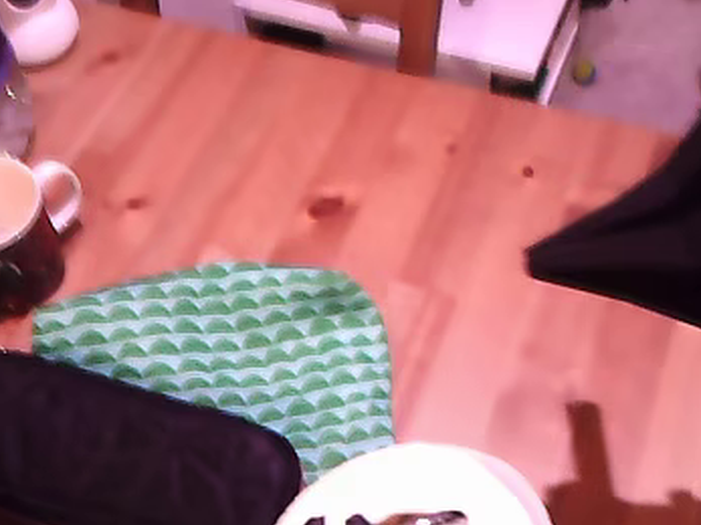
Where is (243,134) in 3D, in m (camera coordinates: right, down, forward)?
(-0.085, -0.101, 0.733)

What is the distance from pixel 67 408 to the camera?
51.4 cm

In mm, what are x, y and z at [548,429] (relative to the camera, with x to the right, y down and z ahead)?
(123, 104, 570)

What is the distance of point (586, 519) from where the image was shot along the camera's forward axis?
53.4 centimetres

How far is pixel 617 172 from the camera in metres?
0.698

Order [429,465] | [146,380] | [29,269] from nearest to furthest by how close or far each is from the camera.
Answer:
[429,465] < [146,380] < [29,269]

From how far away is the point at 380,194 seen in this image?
27.21 inches

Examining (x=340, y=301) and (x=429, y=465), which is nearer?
(x=429, y=465)

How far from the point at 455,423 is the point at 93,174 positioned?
34.4 cm

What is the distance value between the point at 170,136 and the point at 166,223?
0.090 metres

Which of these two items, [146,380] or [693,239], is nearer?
[693,239]

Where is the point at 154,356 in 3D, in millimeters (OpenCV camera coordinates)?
(-122, 58, 562)

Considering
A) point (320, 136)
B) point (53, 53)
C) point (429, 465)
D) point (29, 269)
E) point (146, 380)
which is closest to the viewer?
point (429, 465)

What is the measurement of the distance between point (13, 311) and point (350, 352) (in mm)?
245

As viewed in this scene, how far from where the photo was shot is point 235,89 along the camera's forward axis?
765 mm

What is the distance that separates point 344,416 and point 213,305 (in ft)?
0.367

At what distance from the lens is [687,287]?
13.82 inches

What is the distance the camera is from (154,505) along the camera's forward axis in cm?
48.8

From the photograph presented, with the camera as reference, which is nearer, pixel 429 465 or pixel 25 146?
pixel 429 465

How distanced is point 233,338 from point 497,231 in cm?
21.2

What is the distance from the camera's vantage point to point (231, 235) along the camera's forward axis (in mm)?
671

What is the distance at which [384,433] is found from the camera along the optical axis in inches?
21.72

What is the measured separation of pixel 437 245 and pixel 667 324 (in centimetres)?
16.3
